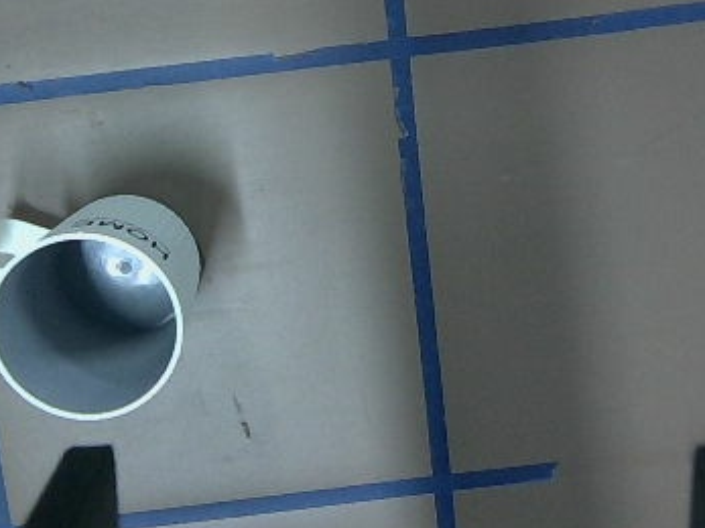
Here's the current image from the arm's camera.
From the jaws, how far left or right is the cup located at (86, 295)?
5.4 in to the left
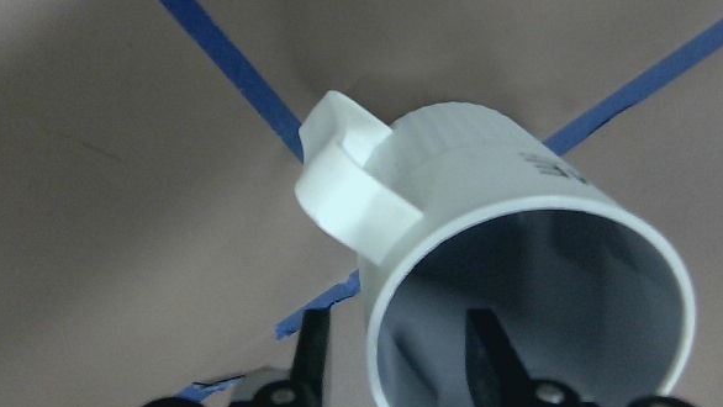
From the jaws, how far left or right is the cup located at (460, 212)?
0.5 in to the right
